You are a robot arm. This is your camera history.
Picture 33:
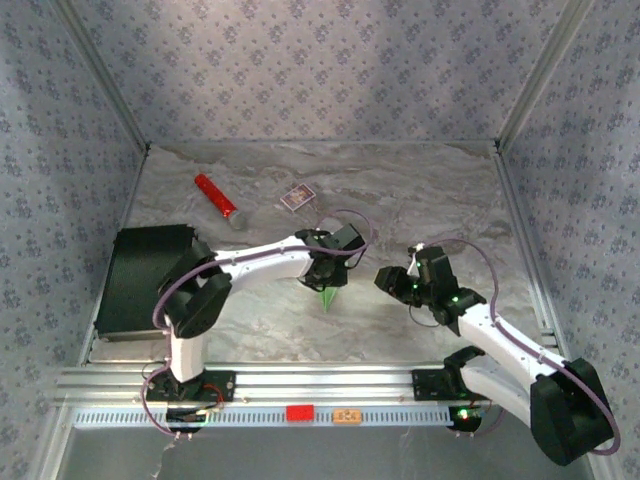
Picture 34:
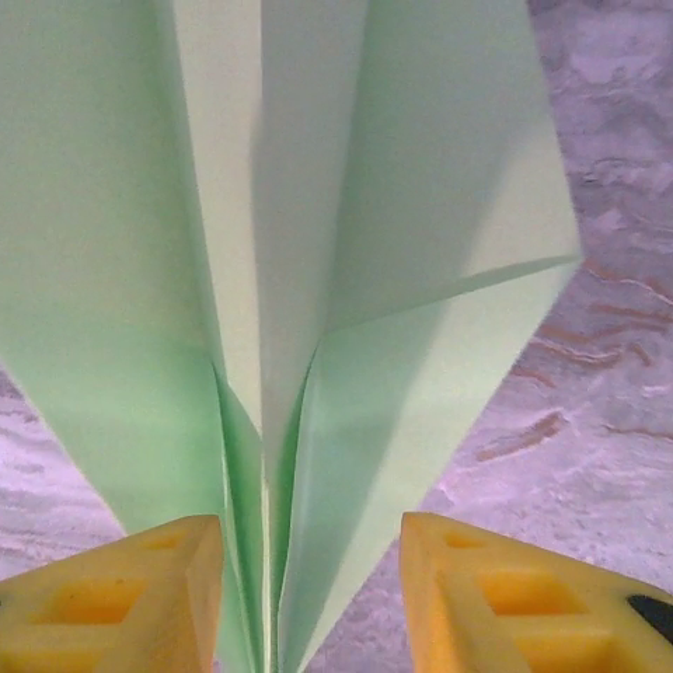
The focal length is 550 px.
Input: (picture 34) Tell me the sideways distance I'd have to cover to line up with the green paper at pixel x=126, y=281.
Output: 3.3 centimetres left.
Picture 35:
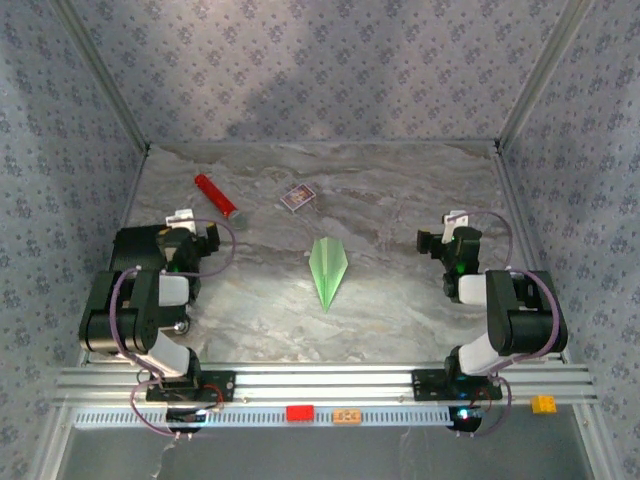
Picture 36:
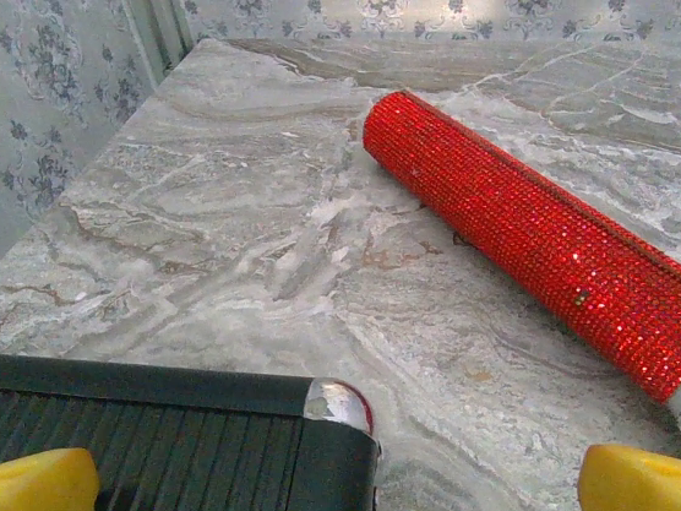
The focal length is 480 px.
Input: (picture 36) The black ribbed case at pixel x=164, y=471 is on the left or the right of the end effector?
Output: Left.
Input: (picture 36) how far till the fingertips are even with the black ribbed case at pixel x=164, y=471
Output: Approx. 0.6 centimetres.
